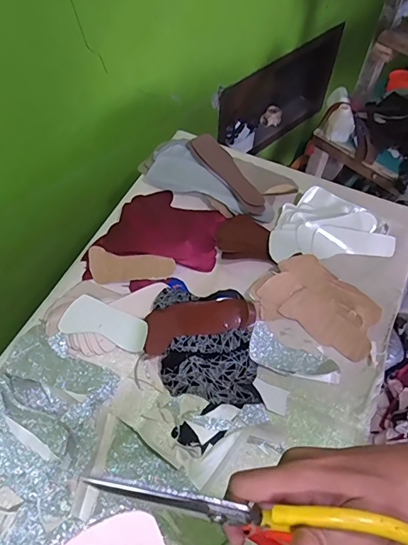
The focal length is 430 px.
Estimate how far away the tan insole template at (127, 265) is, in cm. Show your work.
Opposite edges: (87, 256), (174, 270)
True size ≈ 17.1 cm
Size in the image = sqrt((174 - 87)^2 + (270 - 256)^2) = 88 px
Distance from the camera = focal length * true size / size in the image = 430 * 17.1 / 88 = 83.6 cm
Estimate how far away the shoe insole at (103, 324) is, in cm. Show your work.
Opposite edges: (64, 311), (147, 334)
True size ≈ 15.1 cm
Size in the image = sqrt((147 - 64)^2 + (334 - 311)^2) = 86 px
Distance from the camera = focal length * true size / size in the image = 430 * 15.1 / 86 = 75.5 cm
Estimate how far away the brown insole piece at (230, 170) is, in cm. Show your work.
Opposite edges: (196, 136), (263, 211)
True size ≈ 22.7 cm
Size in the image = sqrt((263 - 196)^2 + (211 - 136)^2) = 101 px
Distance from the camera = focal length * true size / size in the image = 430 * 22.7 / 101 = 96.6 cm
